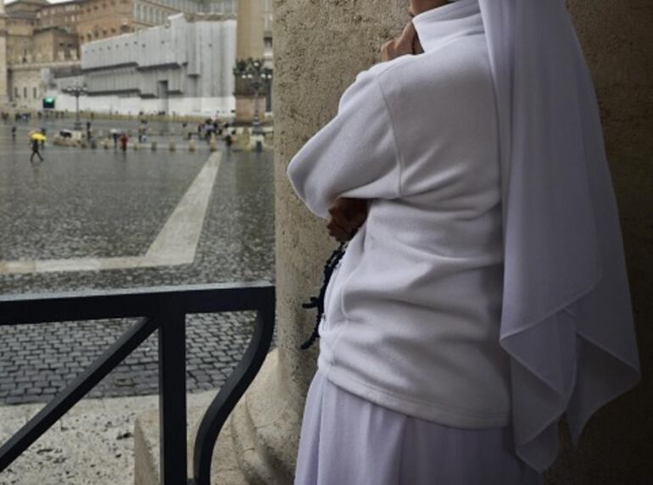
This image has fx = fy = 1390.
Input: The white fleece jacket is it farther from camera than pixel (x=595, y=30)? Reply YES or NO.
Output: NO
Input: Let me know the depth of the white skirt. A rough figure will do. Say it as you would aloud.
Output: two hundred thirty-four centimetres
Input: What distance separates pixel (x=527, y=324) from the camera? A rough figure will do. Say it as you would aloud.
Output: two hundred thirty-one centimetres
